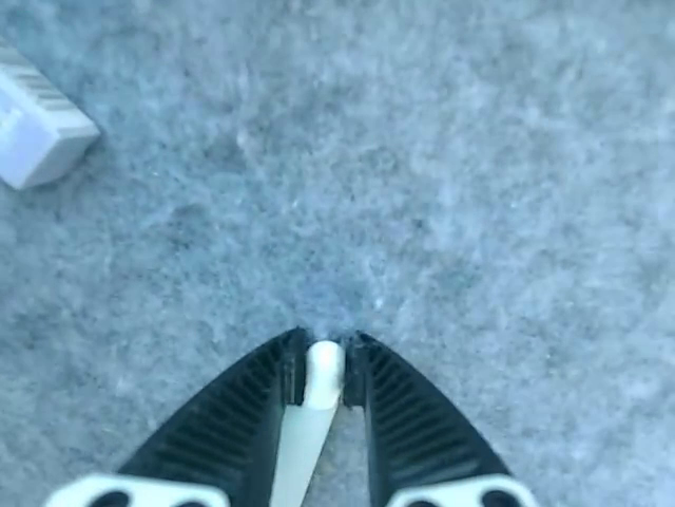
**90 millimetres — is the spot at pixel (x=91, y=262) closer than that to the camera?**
No.

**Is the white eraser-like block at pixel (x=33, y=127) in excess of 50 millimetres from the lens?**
Yes.

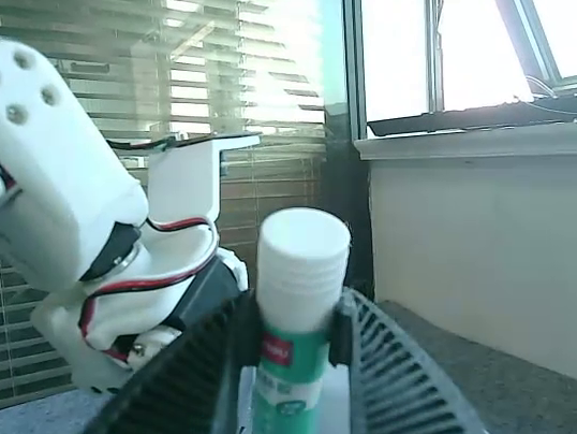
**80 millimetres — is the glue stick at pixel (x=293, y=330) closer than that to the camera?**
No.

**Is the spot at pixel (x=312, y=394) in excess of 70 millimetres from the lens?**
Yes.

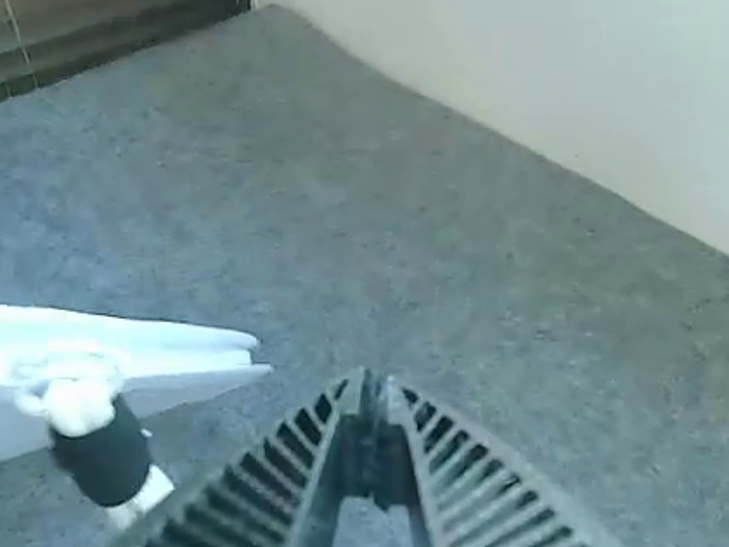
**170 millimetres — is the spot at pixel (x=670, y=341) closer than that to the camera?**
No.

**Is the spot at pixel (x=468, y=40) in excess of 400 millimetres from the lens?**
Yes.

